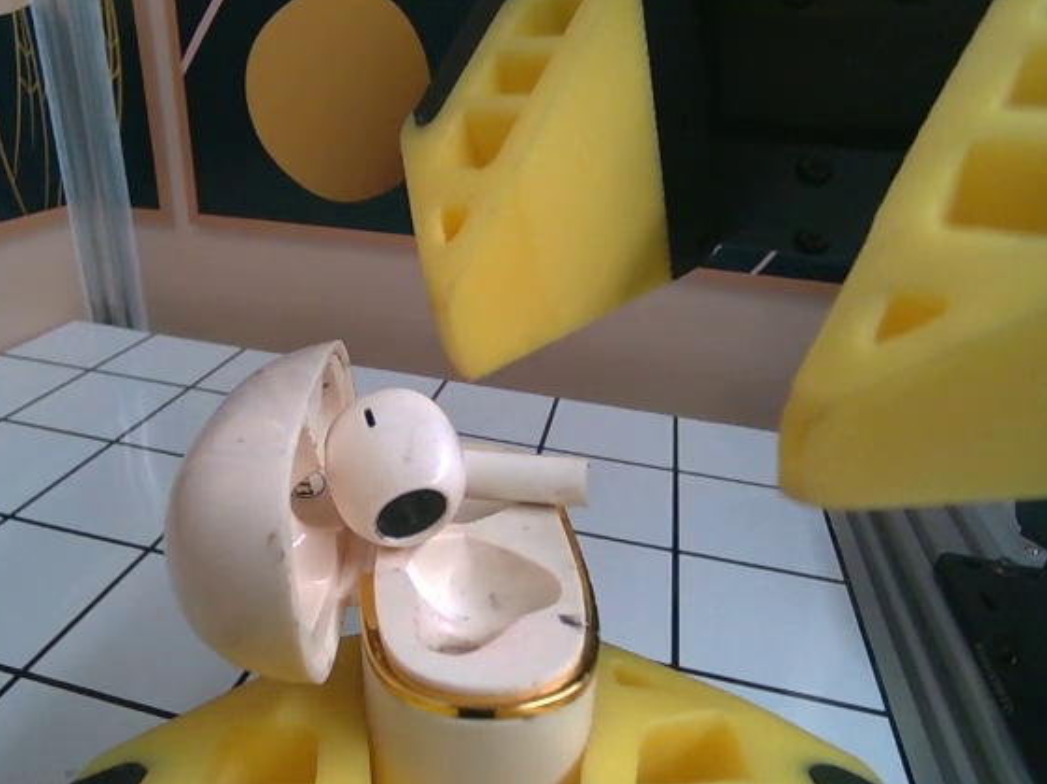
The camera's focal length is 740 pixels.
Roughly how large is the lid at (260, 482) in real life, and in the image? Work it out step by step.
Real size ≈ 3.0 cm
Opposite edges: (255, 374), (271, 676)
Apparent size = √((271 - 255)² + (676 - 374)²) = 302 px
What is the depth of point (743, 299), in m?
0.63
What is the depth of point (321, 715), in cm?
6.9
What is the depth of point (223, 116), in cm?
68.5
